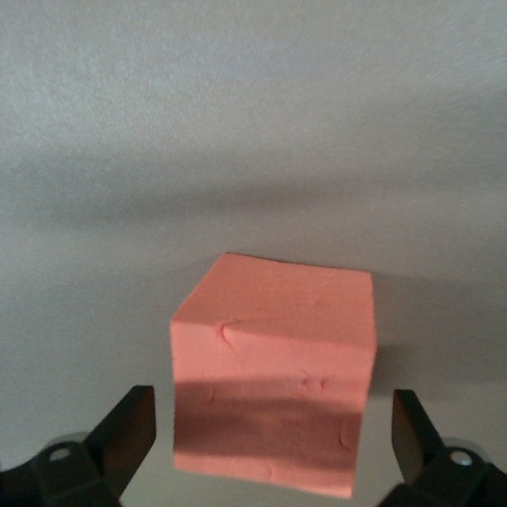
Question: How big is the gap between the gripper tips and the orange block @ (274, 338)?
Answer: 6.4 centimetres

